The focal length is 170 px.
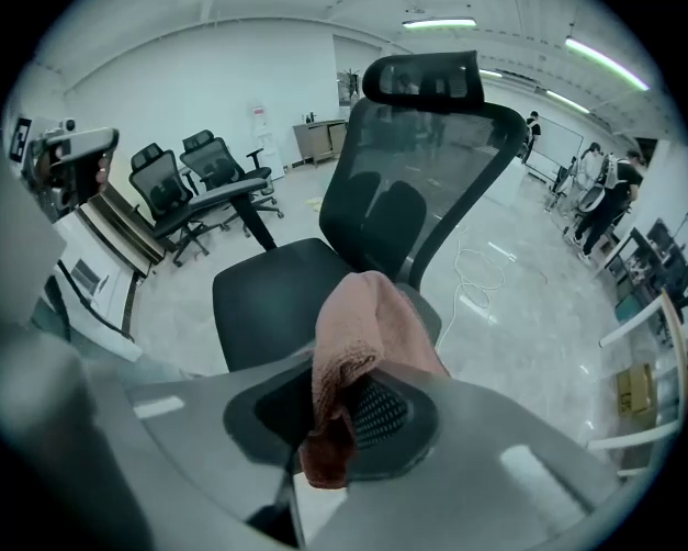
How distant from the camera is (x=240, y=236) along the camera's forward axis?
149.6 centimetres

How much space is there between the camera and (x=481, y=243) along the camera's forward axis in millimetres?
1257

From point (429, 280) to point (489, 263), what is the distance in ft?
2.051

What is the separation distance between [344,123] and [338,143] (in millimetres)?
390

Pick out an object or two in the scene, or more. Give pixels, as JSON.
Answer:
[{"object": "reddish-pink cloth", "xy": [360, 336]}]

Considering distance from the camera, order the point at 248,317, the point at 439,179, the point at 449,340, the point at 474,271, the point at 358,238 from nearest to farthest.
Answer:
the point at 439,179 → the point at 248,317 → the point at 358,238 → the point at 449,340 → the point at 474,271

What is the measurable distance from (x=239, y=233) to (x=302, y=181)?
1302mm

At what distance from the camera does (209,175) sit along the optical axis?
0.978 meters

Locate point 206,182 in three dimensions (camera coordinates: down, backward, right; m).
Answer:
(-0.845, -1.119, -1.250)

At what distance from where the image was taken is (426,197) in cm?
34.6

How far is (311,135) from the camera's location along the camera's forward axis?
2.194 meters

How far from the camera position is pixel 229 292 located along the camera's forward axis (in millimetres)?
447

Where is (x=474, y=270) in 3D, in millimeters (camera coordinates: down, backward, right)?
(-33, -1079, 993)

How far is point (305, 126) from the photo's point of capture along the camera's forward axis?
2099 millimetres

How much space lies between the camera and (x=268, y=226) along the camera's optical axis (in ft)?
5.107

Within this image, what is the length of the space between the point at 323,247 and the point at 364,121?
1.516 ft

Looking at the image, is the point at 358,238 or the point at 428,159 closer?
the point at 428,159

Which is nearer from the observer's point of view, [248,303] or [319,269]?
[248,303]
